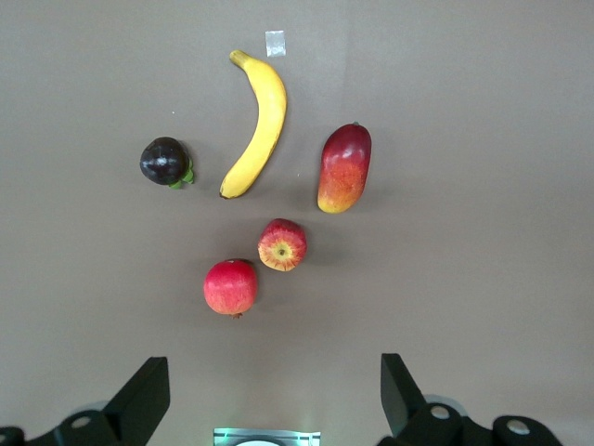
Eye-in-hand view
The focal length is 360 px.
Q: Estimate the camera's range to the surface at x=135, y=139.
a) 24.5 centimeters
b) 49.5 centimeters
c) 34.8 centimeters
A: b)
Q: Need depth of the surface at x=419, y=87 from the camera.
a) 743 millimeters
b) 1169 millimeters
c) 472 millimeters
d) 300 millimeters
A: c)
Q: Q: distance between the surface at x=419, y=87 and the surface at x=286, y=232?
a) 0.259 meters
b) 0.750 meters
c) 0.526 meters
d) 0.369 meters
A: a)
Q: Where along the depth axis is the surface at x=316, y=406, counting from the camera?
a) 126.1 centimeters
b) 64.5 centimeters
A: b)
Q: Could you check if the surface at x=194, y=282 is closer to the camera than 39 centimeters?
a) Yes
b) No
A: b)
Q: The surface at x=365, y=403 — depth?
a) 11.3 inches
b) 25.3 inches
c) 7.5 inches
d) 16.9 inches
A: b)
